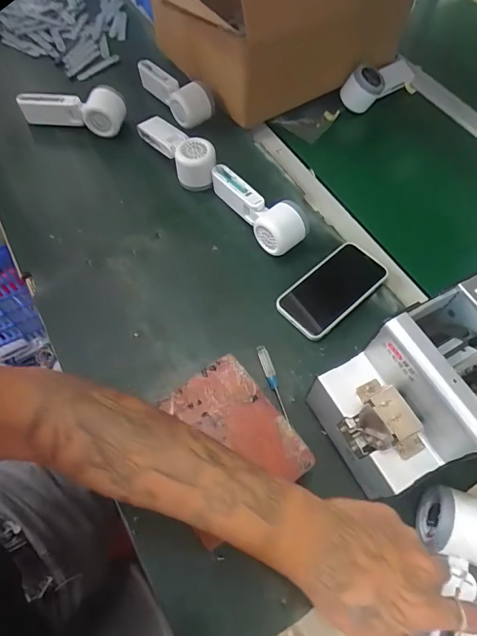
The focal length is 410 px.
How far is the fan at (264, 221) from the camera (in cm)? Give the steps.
Edge pixels: (219, 164), (291, 249)
Actual span across the line of sight: about 15.7 cm
Apparent span = sqrt((291 - 219)^2 + (249 - 164)^2) = 111 px
Distance from the camera = focal length * actual span / apparent span = 410 * 15.7 / 111 = 58.0 cm
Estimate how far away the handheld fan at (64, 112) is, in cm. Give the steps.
Edge pixels: (19, 107), (126, 107)
Actual span across the line of sight: about 17.4 cm
Apparent span = 126 - 19 = 107 px
Distance from the camera = focal length * actual span / apparent span = 410 * 17.4 / 107 = 66.7 cm
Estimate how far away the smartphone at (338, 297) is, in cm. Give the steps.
Edge pixels: (292, 325), (369, 255)
Actual span across the line of sight: about 13.4 cm
Apparent span = sqrt((369 - 292)^2 + (325 - 255)^2) = 104 px
Distance from the camera = focal length * actual span / apparent span = 410 * 13.4 / 104 = 52.8 cm
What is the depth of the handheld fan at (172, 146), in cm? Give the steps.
Edge pixels: (152, 117), (211, 187)
Actual span across the line of sight: about 13.9 cm
Apparent span = sqrt((211 - 152)^2 + (187 - 117)^2) = 92 px
Distance from the camera = focal length * actual span / apparent span = 410 * 13.9 / 92 = 61.9 cm
